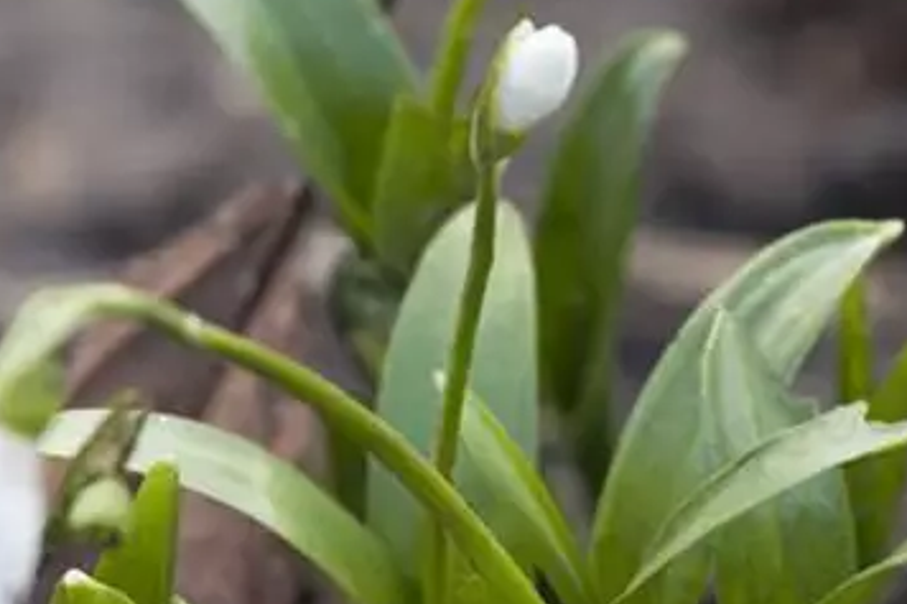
In this photo, of the spot at pixel (x=238, y=592) and the spot at pixel (x=92, y=508), the one closer to the camera is the spot at pixel (x=92, y=508).
The narrow green leaf at pixel (x=597, y=235) appears at a camera distance of 449 millimetres.
As the crow flies, the spot at pixel (x=238, y=592) to the narrow green leaf at pixel (x=597, y=235) is 51 millimetres.
The camera is separated from the spot at pixel (x=633, y=516) by 389 millimetres.
The photo places the spot at pixel (x=406, y=556) at a depth of 403 millimetres.
